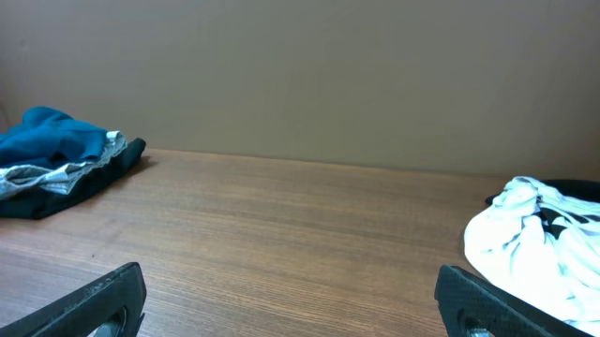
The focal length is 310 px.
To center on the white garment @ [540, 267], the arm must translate right.
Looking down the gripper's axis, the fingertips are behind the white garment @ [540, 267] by 7.6 inches.
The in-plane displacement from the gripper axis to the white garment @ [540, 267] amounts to 10.8 inches to the right and 6.8 inches down.
